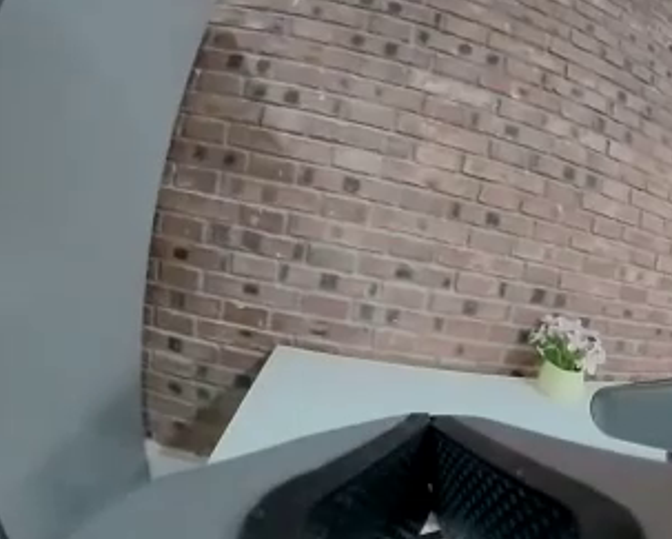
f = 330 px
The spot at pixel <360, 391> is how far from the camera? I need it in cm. 64.2
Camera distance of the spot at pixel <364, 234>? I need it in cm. 77.6
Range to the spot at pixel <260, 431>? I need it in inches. 18.7
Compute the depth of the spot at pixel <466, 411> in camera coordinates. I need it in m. 0.594
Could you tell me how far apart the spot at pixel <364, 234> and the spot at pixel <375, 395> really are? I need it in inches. 14.2
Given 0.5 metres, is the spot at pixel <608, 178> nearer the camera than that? Nope
